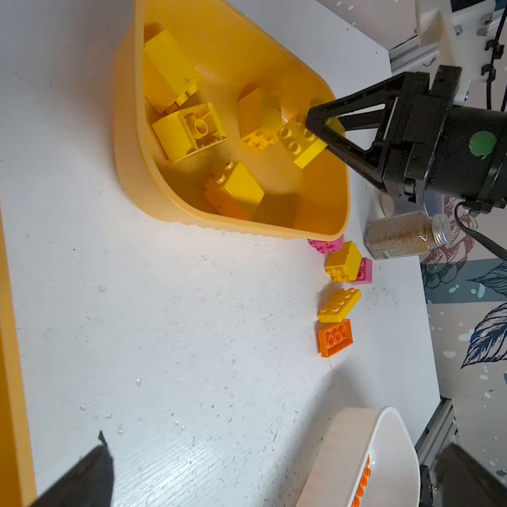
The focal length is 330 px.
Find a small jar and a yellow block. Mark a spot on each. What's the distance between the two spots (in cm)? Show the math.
Small jar: pixel (409, 234), depth ≈ 48.5 cm
Yellow block: pixel (189, 129), depth ≈ 26.7 cm
Difference in the image plane ≈ 27.1 cm
Depth difference = 48.5 - 26.7 = 21.8 cm
Straight-line distance = √(difference in the image plane² + depth difference²) = √(27.1² + 21.8²) = 34.8 cm
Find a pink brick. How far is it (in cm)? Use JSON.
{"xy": [363, 279], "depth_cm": 46.1}
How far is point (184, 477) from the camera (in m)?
0.27
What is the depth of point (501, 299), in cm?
67.5
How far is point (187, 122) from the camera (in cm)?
27.7
